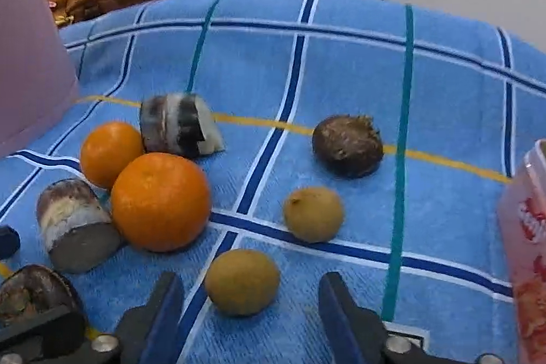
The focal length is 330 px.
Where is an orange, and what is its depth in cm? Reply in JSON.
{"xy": [162, 196], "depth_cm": 13.6}
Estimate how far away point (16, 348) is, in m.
0.082
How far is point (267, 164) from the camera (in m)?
0.186
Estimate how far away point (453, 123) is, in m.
0.183
